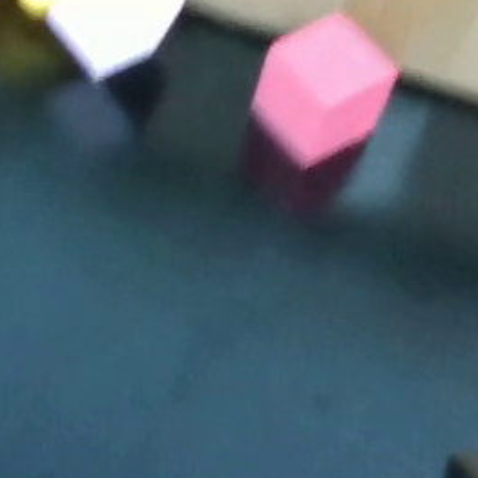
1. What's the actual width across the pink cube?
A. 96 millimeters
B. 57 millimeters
B. 57 millimeters
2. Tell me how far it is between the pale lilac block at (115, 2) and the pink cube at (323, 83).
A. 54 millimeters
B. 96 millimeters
B. 96 millimeters
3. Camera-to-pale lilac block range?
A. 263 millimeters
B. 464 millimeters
B. 464 millimeters
